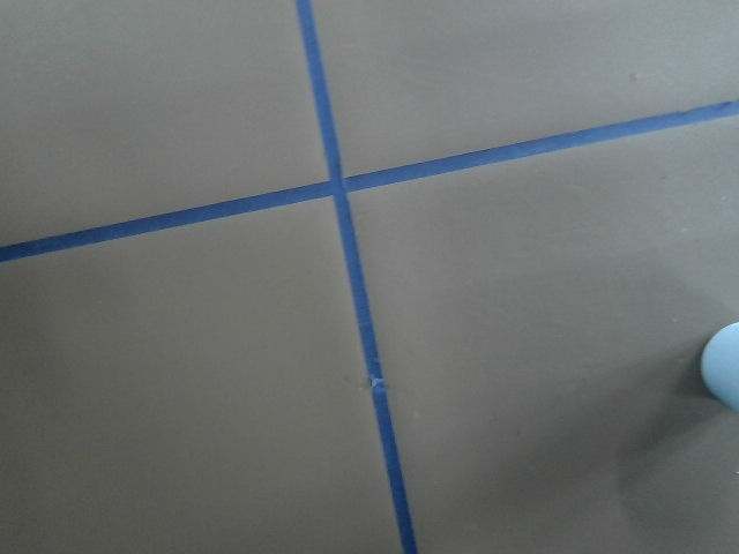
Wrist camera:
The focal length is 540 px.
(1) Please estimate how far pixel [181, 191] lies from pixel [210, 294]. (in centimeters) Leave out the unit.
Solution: 7.0
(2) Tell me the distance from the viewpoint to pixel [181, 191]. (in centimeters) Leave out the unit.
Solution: 35.1
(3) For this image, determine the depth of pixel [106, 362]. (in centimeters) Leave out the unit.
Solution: 35.5
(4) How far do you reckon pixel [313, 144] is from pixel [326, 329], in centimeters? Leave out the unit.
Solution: 12.2
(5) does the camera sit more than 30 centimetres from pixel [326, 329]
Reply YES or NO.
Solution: YES
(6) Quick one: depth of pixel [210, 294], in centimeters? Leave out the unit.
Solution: 35.5
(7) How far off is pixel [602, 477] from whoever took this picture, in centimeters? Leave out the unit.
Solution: 36.4
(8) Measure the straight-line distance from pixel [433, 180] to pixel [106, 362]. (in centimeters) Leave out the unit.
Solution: 24.7
